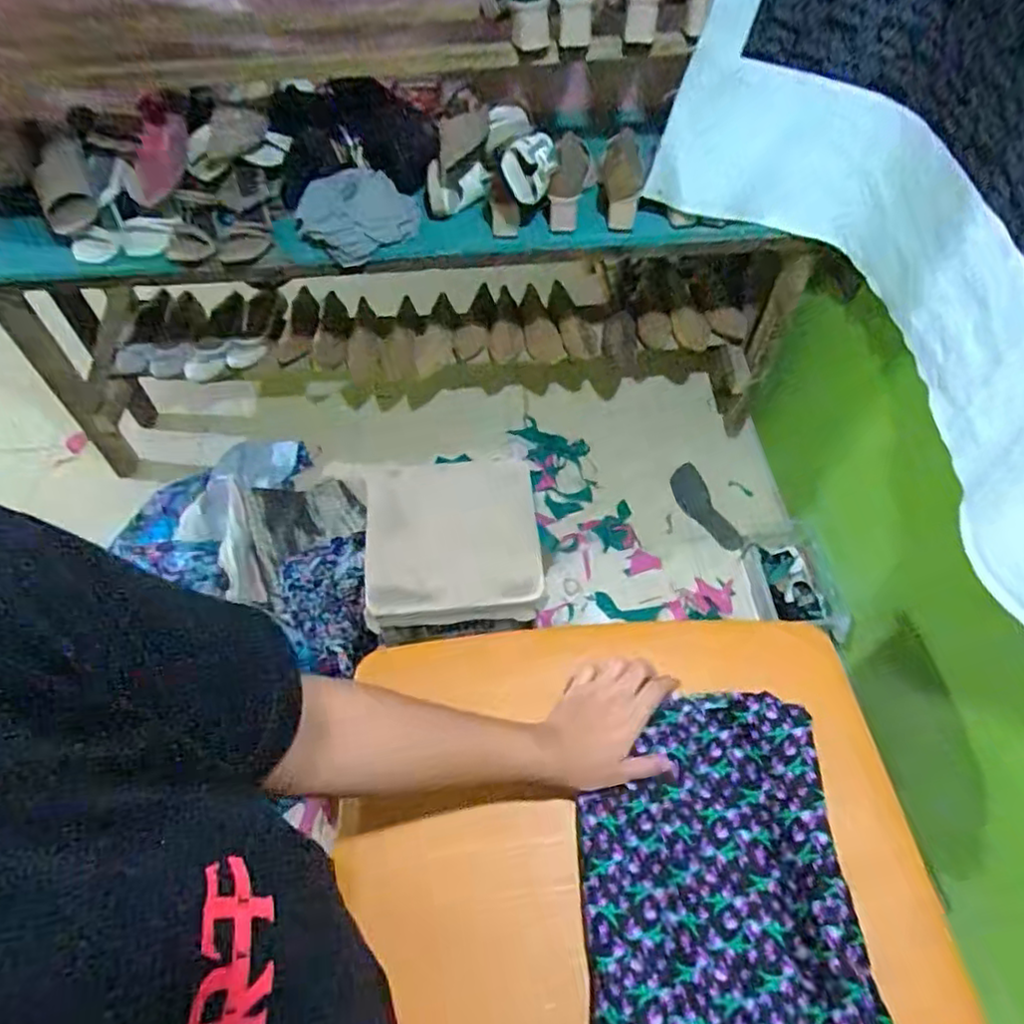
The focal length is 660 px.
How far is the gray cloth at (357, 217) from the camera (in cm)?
113.1
